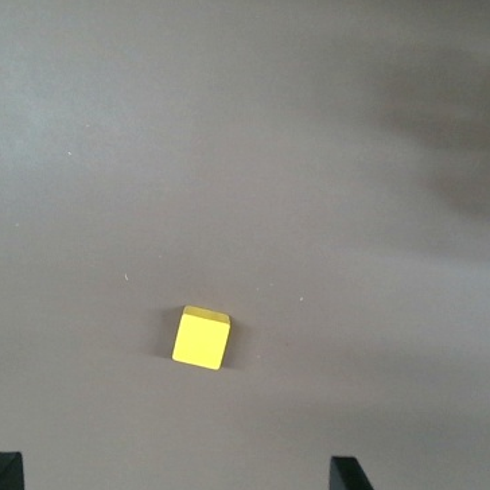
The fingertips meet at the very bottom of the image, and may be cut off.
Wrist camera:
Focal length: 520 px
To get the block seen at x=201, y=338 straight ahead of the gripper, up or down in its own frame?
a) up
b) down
b) down
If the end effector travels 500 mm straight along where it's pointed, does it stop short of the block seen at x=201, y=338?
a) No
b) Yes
a) No
